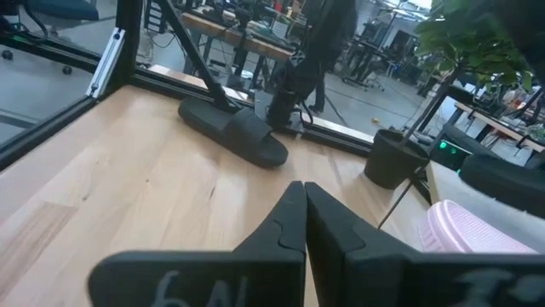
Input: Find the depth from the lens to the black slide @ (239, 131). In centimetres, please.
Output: about 49.5 centimetres
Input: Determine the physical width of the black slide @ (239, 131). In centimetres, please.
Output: about 8.4 centimetres
